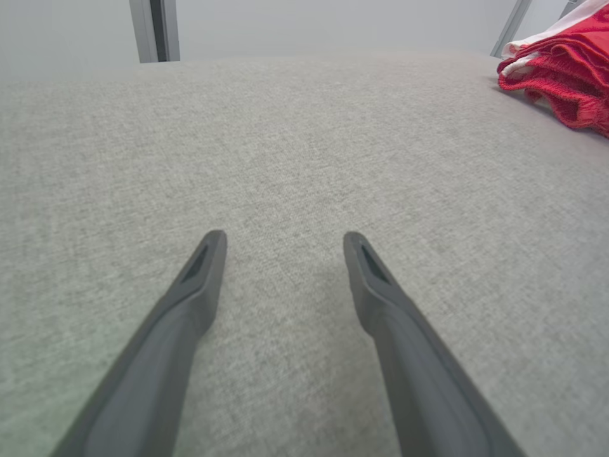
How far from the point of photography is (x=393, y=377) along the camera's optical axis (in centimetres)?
6.8

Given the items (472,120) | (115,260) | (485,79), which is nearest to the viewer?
(115,260)

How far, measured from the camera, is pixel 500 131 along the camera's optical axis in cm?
20.9

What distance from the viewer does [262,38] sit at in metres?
0.595

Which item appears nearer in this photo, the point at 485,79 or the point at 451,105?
the point at 451,105

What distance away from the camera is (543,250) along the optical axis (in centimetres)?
13.8

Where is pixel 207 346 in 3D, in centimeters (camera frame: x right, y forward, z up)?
(-2.8, 8.9, -3.4)

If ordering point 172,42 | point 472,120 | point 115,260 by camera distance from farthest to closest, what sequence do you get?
point 172,42 > point 472,120 > point 115,260

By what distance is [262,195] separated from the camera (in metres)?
0.133

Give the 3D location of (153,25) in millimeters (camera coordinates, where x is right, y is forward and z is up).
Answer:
(-251, 492, 339)

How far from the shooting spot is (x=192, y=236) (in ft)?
0.373

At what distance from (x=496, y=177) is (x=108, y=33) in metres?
0.569

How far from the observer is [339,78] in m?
0.237

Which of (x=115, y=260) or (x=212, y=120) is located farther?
(x=212, y=120)

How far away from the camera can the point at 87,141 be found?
14.5 cm

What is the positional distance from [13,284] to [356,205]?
125mm

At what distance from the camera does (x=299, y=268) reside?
0.111 metres

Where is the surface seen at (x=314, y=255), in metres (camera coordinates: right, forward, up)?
(0.004, 0.116, -0.010)

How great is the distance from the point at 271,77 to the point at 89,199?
152mm

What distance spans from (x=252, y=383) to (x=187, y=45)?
614 mm

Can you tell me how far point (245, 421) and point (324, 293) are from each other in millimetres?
44
